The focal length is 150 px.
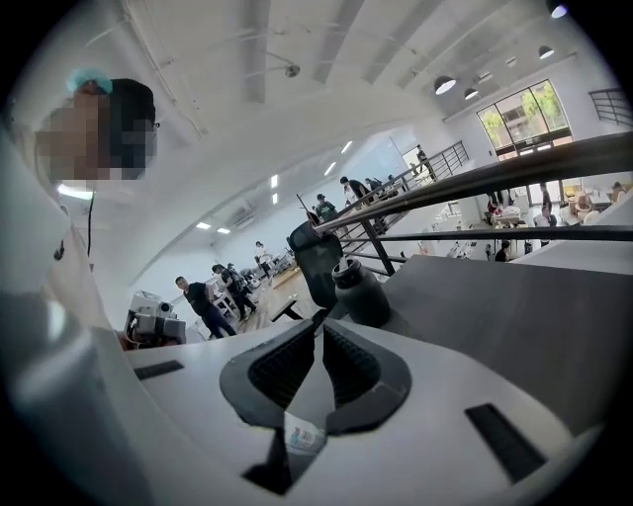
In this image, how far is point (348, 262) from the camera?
0.44 m

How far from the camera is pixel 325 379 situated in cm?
34.9

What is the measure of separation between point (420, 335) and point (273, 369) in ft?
1.34

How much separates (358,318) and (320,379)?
0.21 m

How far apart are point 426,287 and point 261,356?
0.54 metres

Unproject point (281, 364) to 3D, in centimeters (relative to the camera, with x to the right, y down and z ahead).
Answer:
(-2.0, 6.2, 7.0)

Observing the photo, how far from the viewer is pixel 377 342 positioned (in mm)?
70

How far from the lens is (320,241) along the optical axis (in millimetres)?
1028

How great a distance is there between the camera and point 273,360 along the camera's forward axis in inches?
2.56

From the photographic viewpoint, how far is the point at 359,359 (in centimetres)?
6.8

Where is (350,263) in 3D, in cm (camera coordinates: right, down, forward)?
(9.6, 3.5, 42.2)

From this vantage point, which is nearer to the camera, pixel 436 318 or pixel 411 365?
pixel 411 365

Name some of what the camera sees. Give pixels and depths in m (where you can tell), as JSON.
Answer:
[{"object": "office chair", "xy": [317, 260]}, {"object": "dark bottle", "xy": [357, 292], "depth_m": 0.402}]

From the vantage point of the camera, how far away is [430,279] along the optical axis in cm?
43.9

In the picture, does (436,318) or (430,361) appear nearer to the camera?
(430,361)

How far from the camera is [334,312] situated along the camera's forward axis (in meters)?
0.71

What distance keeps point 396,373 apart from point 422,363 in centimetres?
1.4
